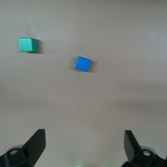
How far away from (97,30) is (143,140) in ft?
1.798

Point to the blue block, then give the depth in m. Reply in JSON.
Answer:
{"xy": [83, 64], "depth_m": 0.529}

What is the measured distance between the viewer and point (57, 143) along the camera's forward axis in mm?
665

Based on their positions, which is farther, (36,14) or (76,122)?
(76,122)

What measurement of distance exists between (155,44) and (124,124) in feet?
1.249

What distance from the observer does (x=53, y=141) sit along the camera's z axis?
0.665 metres

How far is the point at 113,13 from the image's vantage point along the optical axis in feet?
1.699

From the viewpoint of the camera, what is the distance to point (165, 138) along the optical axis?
2.024 feet

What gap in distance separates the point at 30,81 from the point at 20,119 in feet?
0.632

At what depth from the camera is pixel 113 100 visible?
1.953 ft

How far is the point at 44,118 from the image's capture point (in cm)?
64.1

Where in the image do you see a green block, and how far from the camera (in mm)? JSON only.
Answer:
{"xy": [28, 44], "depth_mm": 521}

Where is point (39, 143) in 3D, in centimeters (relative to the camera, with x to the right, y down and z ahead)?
(-4.5, 6.2, 14.1)

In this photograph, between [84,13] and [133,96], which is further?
[133,96]

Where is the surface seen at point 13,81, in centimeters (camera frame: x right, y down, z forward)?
(-30.1, -1.0, 61.1)

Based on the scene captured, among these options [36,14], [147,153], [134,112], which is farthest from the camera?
[134,112]

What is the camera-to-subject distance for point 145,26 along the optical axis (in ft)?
1.699

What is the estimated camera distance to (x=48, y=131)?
0.654 m

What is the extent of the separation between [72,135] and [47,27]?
1.612 ft
